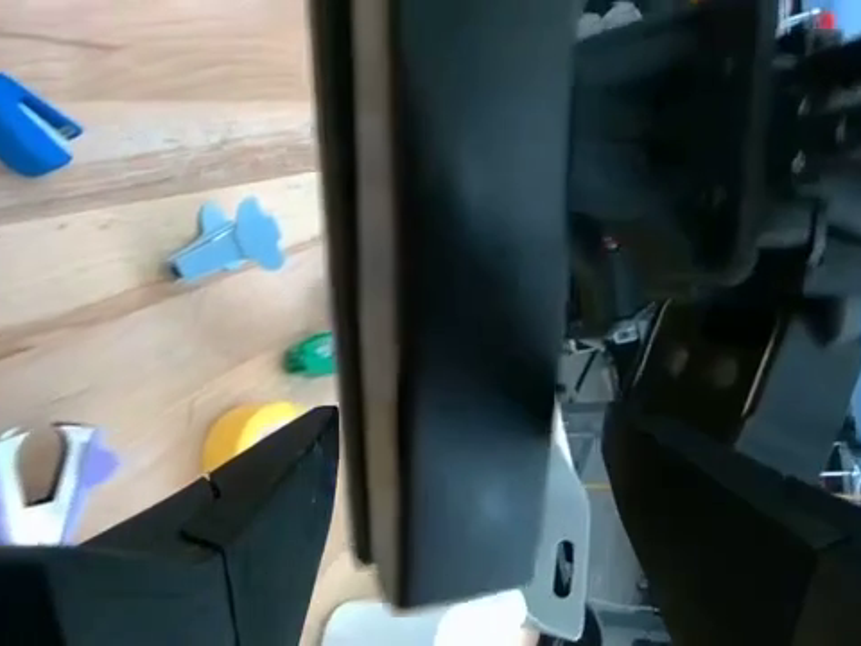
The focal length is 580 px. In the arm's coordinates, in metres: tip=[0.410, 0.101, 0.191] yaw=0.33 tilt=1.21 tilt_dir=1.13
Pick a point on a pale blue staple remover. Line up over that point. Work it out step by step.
Pale blue staple remover: pixel (228, 241)
Where the gripper would land: (470, 425)
Offset right in the image ≈ 0.069 m, after correcting for the viewing angle (in raw pixels, the point is left of the landing spot)
Offset up in the image ≈ 0.115 m
Image right, in the arm's axes = (cos(yaw), sin(yaw)) = (cos(0.33), sin(0.33)) = (0.946, 0.324)
Image up, in the arm's axes = (-sin(yaw), cos(yaw)) = (-0.324, 0.946)
Move = offset right · image right + offset up · image up = 0.069 · (0.946, 0.324) + 0.115 · (-0.324, 0.946) = (0.028, 0.131) m
New position = tip + move = (0.410, 0.101) + (0.028, 0.131) = (0.438, 0.232) m
Distance to move = √(0.028² + 0.131²) = 0.134 m
Lined up already (within 0.02 m)? 0.134 ≥ 0.02, so no
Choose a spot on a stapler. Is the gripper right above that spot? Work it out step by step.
Stapler: pixel (447, 270)
Where the gripper would land: (470, 425)
Offset right in the image ≈ -0.025 m
Offset up in the image ≈ 0.020 m
Image right, in the arm's axes = (cos(yaw), sin(yaw)) = (cos(0.33), sin(0.33)) = (0.946, 0.324)
Image up, in the arm's axes = (-sin(yaw), cos(yaw)) = (-0.324, 0.946)
Move = offset right · image right + offset up · image up = -0.025 · (0.946, 0.324) + 0.020 · (-0.324, 0.946) = (-0.030, 0.011) m
New position = tip + move = (0.410, 0.101) + (-0.030, 0.011) = (0.380, 0.112) m
Distance to move = √((-0.030)² + 0.011²) = 0.032 m
Lined up (within 0.02 m)? 0.032 ≥ 0.02, so no
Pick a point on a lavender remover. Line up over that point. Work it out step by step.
Lavender remover: pixel (38, 523)
Where the gripper would land: (470, 425)
Offset right in the image ≈ 0.025 m, after correcting for the viewing angle (in raw pixels, the point is left of the landing spot)
Offset up in the image ≈ -0.014 m
Image right, in the arm's axes = (cos(yaw), sin(yaw)) = (cos(0.33), sin(0.33)) = (0.946, 0.324)
Image up, in the arm's axes = (-sin(yaw), cos(yaw)) = (-0.324, 0.946)
Move = offset right · image right + offset up · image up = 0.025 · (0.946, 0.324) + (-0.014) · (-0.324, 0.946) = (0.028, -0.005) m
New position = tip + move = (0.410, 0.101) + (0.028, -0.005) = (0.438, 0.096) m
Distance to move = √(0.028² + (-0.005)²) = 0.028 m
Lined up already (within 0.02 m)? 0.028 ≥ 0.02, so no
